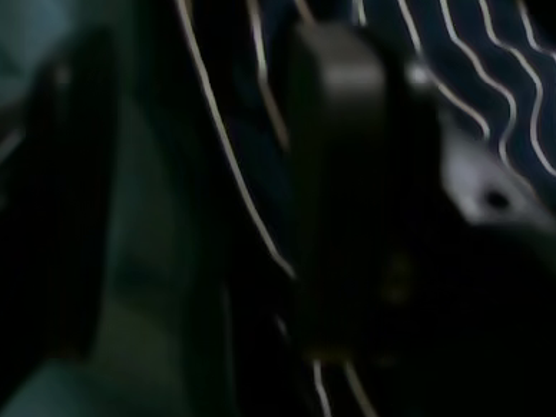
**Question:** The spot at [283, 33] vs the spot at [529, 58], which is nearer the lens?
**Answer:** the spot at [283, 33]

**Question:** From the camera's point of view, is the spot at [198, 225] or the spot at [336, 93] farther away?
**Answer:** the spot at [198, 225]

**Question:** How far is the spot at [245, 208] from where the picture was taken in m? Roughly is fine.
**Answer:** 0.27m

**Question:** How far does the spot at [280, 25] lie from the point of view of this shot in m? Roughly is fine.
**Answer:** 0.30m

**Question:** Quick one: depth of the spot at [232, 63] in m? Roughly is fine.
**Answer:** 0.29m

